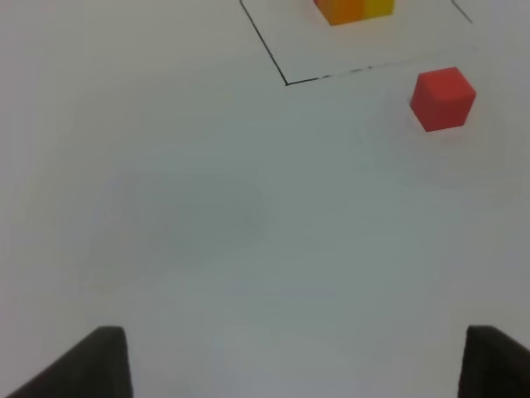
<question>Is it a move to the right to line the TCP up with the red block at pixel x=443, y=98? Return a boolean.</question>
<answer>True</answer>
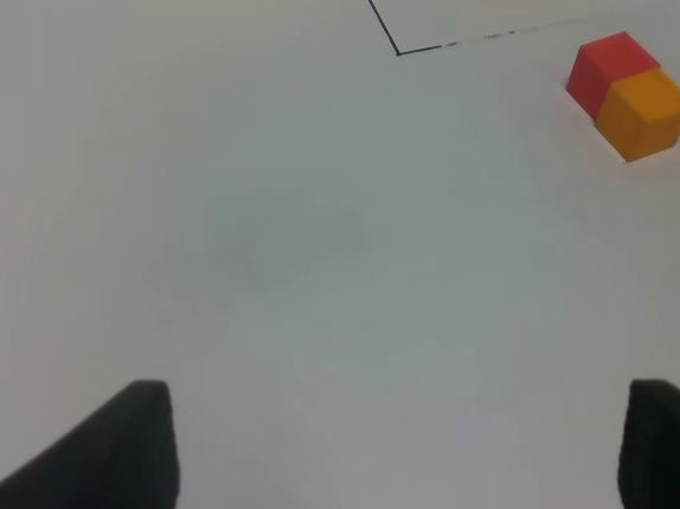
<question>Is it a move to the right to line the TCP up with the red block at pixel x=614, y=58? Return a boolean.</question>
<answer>True</answer>
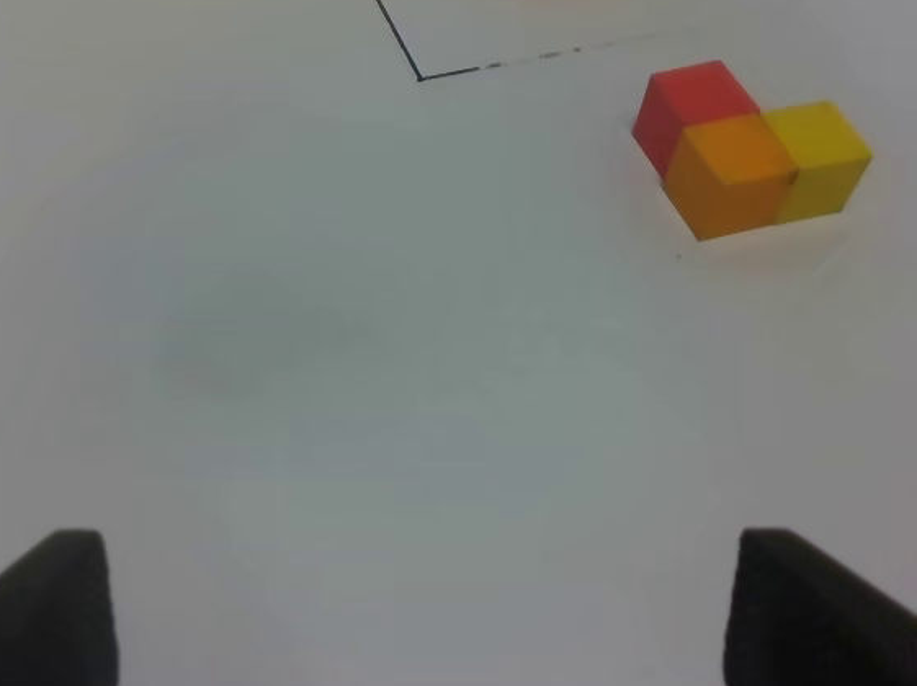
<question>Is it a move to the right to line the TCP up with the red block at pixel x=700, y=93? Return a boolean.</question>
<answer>True</answer>
